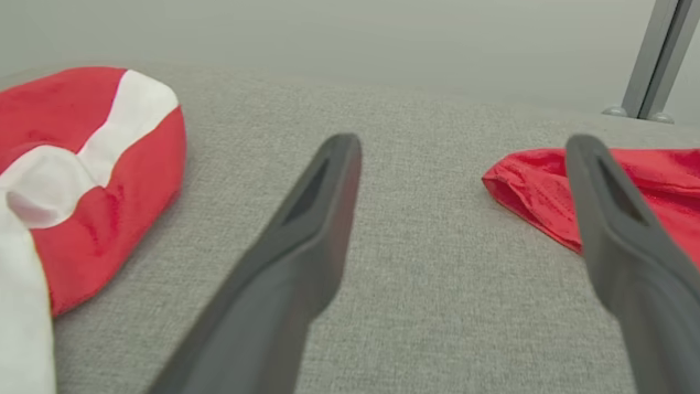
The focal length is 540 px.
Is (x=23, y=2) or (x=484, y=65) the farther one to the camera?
(x=23, y=2)

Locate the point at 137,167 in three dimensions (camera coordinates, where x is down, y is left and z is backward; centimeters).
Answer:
(-1.6, 10.2, -29.8)

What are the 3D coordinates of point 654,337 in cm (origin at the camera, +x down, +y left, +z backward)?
(1.8, -3.7, -6.3)

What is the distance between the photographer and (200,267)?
0.279 meters

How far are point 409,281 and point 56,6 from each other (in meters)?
0.747

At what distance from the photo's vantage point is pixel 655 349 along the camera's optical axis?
0.063 metres

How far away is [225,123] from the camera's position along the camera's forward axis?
388mm

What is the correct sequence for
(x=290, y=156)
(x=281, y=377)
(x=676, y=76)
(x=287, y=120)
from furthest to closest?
(x=676, y=76), (x=287, y=120), (x=290, y=156), (x=281, y=377)

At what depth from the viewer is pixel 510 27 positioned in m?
0.675

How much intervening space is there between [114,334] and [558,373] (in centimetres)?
18.1

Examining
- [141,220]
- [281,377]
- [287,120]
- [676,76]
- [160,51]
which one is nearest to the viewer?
[281,377]

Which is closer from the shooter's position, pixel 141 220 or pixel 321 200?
pixel 321 200

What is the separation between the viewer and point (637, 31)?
2.096ft

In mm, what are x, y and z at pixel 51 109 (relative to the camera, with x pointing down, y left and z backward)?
(-51, 165, -344)

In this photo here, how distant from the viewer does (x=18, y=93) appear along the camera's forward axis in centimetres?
34.8

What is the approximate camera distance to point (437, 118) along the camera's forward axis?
40.1 cm

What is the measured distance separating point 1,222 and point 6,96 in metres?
0.123

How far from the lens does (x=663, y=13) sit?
62.0cm

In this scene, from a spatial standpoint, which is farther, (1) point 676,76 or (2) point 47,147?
(1) point 676,76

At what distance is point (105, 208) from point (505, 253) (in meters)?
0.192

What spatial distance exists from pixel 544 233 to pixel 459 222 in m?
0.048

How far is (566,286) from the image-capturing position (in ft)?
0.861

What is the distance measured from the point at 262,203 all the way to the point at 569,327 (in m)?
0.171
